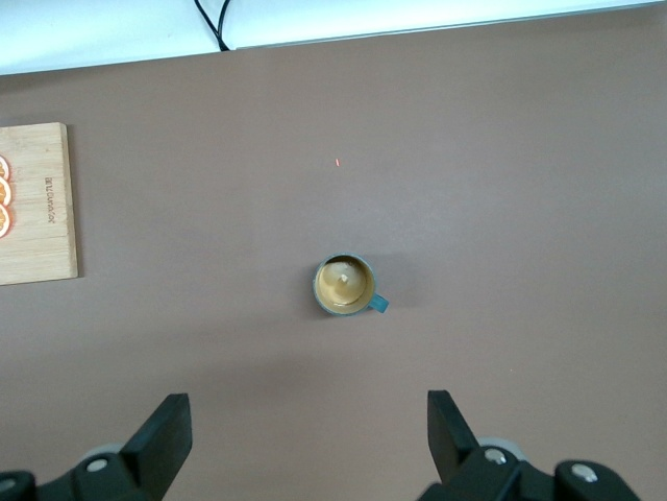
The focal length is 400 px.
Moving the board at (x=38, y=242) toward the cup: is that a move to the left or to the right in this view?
Right
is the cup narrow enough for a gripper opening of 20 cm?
Yep
